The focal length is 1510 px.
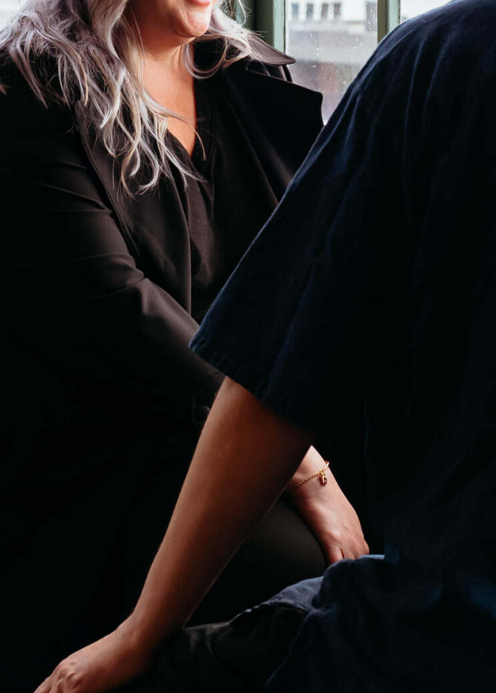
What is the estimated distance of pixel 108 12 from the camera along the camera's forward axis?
2.02 m

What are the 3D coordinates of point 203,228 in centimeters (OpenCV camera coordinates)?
(-6, -16, 208)

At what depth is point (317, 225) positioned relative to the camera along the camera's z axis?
1275 millimetres

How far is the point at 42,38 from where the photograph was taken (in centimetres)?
198

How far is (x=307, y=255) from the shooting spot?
1280 mm

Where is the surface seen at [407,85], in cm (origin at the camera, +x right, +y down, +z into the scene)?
(13, -21, 122)

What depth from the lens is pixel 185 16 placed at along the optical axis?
2.09m

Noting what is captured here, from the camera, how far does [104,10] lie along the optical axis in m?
2.03

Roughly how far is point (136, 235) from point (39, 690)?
0.67m

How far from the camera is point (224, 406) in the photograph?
4.40 feet

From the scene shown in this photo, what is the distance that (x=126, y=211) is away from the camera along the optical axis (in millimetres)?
1963

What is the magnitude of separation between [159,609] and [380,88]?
0.52m

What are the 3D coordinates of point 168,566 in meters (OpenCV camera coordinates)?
(-0.07, 0.19, 1.39)

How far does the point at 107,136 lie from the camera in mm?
1938
